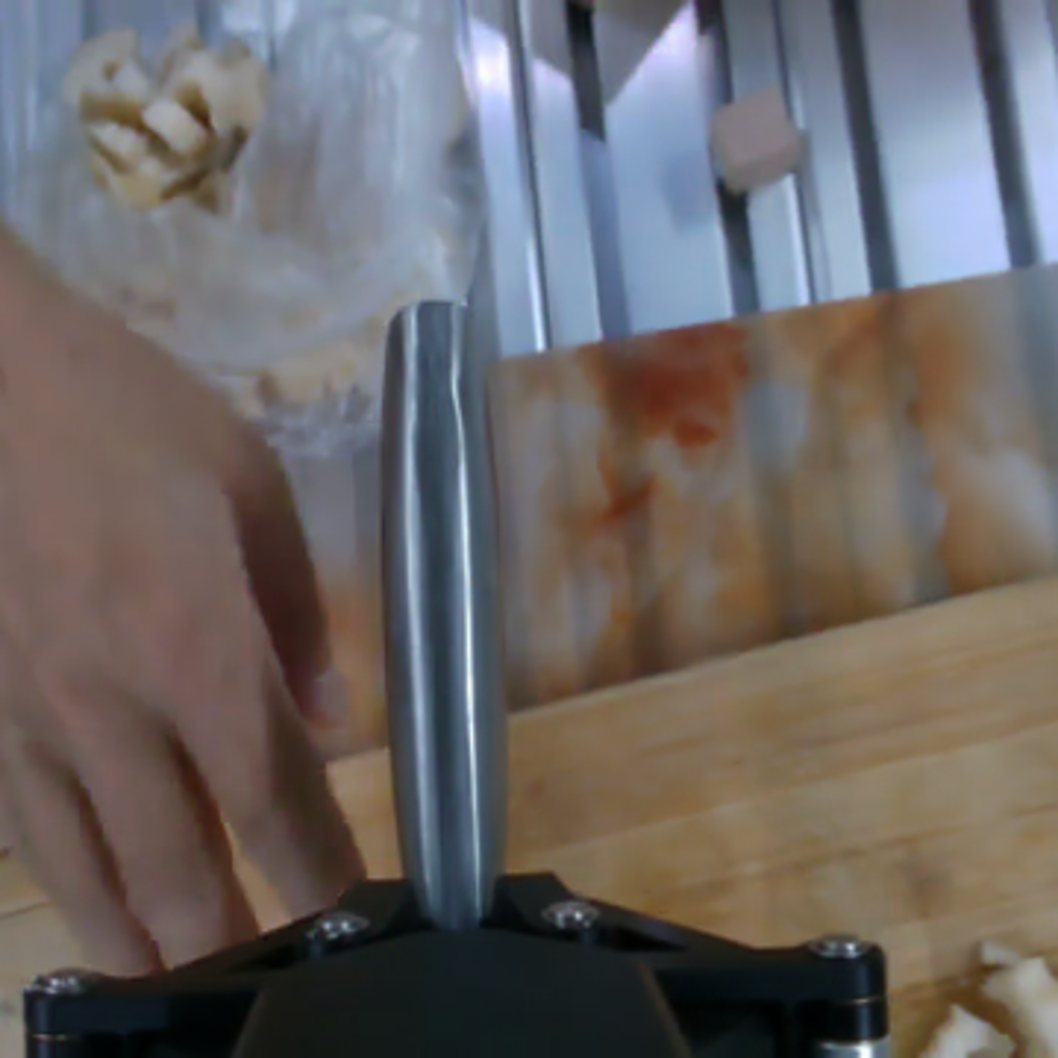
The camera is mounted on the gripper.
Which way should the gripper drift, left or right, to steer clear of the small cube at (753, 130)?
left
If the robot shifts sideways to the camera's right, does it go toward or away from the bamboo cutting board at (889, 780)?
toward
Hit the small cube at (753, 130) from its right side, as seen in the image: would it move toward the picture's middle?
yes
